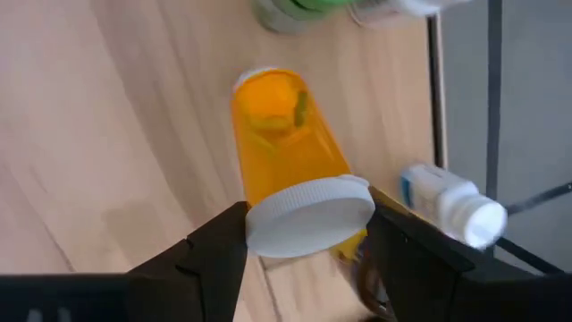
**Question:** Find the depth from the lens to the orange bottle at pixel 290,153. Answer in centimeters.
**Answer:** 10.6 centimeters, roughly.

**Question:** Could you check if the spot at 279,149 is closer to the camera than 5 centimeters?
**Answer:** nope

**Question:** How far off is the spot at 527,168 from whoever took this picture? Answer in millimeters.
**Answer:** Depth: 1332 millimeters.

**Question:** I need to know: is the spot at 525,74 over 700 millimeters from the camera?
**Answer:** yep

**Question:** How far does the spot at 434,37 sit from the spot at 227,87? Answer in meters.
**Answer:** I'd say 0.197 meters.

